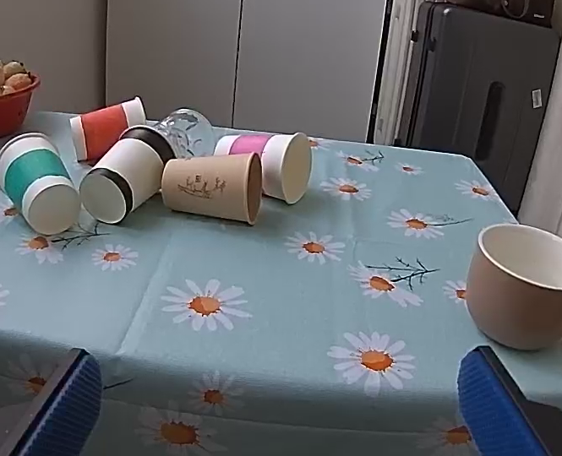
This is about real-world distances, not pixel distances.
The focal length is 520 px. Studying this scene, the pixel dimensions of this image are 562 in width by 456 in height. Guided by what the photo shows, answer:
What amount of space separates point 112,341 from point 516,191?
1.385m

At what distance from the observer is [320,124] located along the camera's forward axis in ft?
6.292

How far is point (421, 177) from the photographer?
26.30 inches

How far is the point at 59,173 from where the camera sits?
1.469ft

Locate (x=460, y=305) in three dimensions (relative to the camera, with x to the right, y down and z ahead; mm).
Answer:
(152, 66, 419)

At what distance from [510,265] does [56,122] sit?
0.651 m

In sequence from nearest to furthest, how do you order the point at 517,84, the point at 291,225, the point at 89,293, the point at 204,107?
the point at 89,293 → the point at 291,225 → the point at 517,84 → the point at 204,107

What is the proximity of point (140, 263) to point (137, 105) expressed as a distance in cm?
26.3

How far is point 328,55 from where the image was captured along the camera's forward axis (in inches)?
70.57

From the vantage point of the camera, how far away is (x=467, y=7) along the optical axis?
1253 millimetres

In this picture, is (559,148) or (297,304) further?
(559,148)

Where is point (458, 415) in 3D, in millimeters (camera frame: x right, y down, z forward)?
(124, 130, 330)

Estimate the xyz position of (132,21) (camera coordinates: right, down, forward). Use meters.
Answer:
(-0.551, -0.766, 1.765)

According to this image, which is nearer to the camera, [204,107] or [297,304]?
[297,304]

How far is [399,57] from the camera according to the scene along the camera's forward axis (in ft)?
5.263

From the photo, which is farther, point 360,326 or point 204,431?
point 360,326

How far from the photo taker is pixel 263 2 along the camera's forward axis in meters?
1.715

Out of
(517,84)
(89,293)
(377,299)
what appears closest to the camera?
(89,293)

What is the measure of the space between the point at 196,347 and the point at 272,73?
162.5 cm

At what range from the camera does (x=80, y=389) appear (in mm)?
97

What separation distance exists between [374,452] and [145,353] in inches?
6.98

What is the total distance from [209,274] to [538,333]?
266 mm

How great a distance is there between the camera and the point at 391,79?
170.4 centimetres
